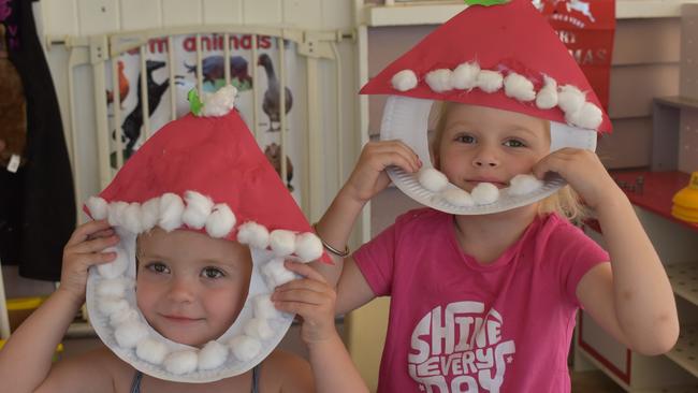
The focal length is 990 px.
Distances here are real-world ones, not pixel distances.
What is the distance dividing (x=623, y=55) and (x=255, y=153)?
195 cm

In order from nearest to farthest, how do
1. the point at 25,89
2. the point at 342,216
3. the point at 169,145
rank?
1. the point at 169,145
2. the point at 342,216
3. the point at 25,89

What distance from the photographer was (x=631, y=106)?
2.94 meters

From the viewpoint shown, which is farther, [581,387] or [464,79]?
[581,387]

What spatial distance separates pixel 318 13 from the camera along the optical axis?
2.71 metres

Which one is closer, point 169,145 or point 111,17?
point 169,145

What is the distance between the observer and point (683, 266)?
2.64 metres

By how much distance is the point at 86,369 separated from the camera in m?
1.34

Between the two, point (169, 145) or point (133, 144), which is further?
point (133, 144)

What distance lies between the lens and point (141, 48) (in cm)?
264

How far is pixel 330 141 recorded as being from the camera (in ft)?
9.23

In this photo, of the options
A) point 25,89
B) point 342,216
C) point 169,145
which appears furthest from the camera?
point 25,89

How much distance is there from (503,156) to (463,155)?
55 mm

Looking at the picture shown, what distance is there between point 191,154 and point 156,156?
5 centimetres

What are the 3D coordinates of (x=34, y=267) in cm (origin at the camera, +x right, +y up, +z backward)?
(-83, -19, -263)

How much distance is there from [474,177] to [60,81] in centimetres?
169

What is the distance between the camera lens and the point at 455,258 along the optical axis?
139cm

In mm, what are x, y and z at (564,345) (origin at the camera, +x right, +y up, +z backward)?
(290, -201, -1339)

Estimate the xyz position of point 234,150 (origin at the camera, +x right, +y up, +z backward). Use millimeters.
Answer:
(-137, 55, -1186)

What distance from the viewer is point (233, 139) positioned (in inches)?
47.0

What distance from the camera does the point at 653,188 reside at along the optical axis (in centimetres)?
270

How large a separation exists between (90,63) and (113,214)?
5.16ft

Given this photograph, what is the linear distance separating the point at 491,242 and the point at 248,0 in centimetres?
149
